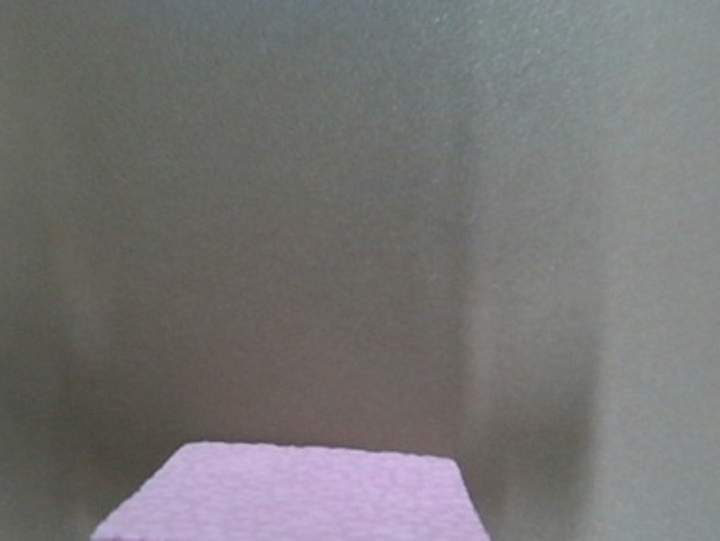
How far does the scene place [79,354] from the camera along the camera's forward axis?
0.548ft

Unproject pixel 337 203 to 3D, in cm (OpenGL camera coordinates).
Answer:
(-0.5, 1.4, -16.4)

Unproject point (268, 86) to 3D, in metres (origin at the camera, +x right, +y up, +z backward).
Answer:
(-0.020, 0.039, -0.165)

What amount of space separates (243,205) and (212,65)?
1.22 inches

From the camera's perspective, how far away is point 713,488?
15.6cm

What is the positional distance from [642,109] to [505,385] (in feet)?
0.213

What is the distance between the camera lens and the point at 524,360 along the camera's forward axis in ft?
0.526

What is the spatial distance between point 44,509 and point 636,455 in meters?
0.135

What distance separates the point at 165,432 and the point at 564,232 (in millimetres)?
99

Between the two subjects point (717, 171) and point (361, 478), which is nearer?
point (361, 478)

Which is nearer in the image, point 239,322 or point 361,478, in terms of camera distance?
point 361,478

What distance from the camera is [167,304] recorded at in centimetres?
16.6

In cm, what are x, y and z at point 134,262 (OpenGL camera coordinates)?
(-5.1, 0.1, -16.7)

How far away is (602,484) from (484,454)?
0.087 feet

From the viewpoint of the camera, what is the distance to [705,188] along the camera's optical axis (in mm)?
159

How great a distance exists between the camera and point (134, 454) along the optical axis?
0.543 ft

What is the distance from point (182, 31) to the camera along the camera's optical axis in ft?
0.548

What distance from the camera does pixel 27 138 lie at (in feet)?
0.554

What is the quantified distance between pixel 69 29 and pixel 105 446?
94mm

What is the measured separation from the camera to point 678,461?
15.7 centimetres
